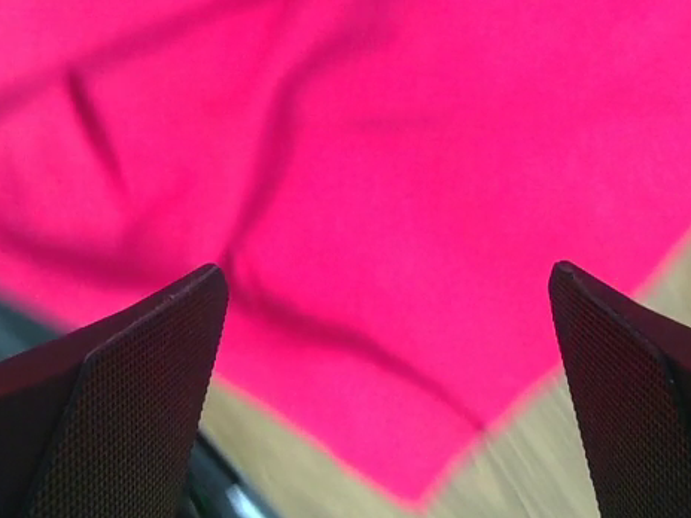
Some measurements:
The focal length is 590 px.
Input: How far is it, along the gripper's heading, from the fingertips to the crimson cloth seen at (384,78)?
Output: 0.126 m
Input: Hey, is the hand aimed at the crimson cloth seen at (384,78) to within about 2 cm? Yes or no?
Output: no
